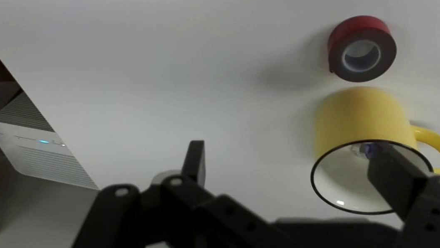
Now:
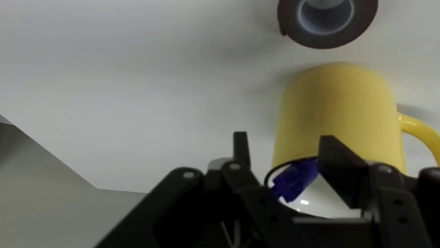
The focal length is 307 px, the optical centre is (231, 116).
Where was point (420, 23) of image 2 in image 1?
[423, 67]
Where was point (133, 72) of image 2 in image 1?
[201, 107]
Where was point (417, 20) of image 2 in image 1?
[421, 64]
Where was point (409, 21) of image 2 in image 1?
[415, 66]
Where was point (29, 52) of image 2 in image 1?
[120, 91]
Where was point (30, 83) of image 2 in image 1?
[109, 119]
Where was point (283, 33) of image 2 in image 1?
[331, 71]
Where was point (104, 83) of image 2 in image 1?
[174, 117]
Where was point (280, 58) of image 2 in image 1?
[321, 94]
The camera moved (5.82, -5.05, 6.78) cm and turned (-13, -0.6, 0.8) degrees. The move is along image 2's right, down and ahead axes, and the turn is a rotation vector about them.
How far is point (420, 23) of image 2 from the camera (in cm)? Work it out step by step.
Match in image 1: (423, 67)
Lens distortion: small
Without the rotation = (423, 67) rotated by (13, 0.6, -0.8) degrees = (439, -12)
Parallax in y = -12 - 23 = -35 px
Pixels from centre = -12 - 116 = -128 px
Depth = (focal length * move down - pixels from centre * move ahead) / parallax = (307 * (-5.05) - (-128) * 6.78) / (-35) = (-1550.35 - (-867.84)) / (-35) = -682.51 / (-35) = 19.5 cm
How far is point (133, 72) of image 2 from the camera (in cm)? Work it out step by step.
Match in image 1: (201, 107)
Lens distortion: small
Without the rotation = (201, 107) rotated by (13, 0.6, -0.8) degrees = (203, 36)
Parallax in x = 203 - 133 = 70 px
Pixels from centre = 203 - 231 = -28 px
Depth = (focal length * move right - pixels from centre * move ahead) / parallax = (307 * 5.82 - (-28) * 6.78) / 70 = (1786.74 - (-189.84)) / 70 = 1976.58 / 70 = 28.2 cm
